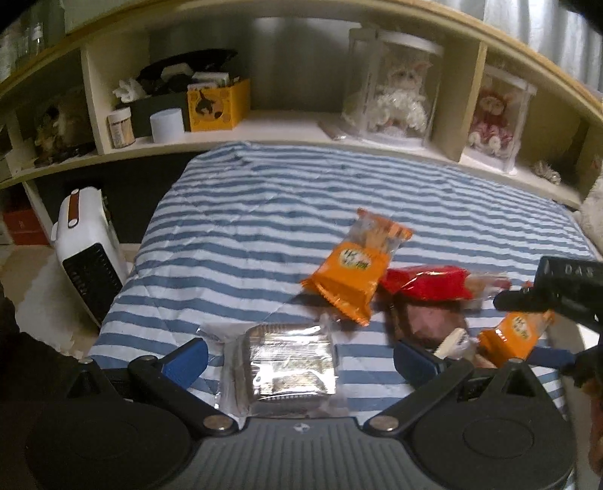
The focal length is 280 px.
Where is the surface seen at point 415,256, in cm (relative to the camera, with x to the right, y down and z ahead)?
(11.9, -1.9, 27.6)

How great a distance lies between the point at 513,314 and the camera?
8.20 inches

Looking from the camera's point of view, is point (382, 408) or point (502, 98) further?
point (502, 98)

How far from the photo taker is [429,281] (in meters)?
0.21

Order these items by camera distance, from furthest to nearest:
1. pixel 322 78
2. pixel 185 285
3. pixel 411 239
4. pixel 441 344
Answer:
pixel 322 78 > pixel 411 239 > pixel 185 285 > pixel 441 344

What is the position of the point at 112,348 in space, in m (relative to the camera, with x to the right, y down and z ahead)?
(-0.144, 0.056, 0.176)

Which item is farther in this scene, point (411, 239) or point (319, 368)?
point (411, 239)

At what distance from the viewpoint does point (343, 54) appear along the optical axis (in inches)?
20.86

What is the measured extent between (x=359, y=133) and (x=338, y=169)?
0.14m

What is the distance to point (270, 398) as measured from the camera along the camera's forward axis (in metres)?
0.15

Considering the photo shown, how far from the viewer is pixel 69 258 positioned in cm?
30.3

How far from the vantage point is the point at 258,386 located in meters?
0.15

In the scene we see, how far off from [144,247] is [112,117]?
0.38 meters

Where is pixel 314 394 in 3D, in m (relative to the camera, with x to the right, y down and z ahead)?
(0.008, 0.067, 0.150)

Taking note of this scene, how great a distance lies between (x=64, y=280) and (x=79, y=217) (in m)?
0.28

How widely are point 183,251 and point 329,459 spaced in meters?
0.24

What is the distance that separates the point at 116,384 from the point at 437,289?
225 mm

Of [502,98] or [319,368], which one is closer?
[319,368]

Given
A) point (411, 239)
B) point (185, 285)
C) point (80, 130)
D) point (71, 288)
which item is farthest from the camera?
point (80, 130)

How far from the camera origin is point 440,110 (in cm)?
43.2

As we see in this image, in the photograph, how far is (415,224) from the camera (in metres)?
0.31

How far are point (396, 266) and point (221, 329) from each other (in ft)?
0.57

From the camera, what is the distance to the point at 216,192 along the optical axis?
0.33 m
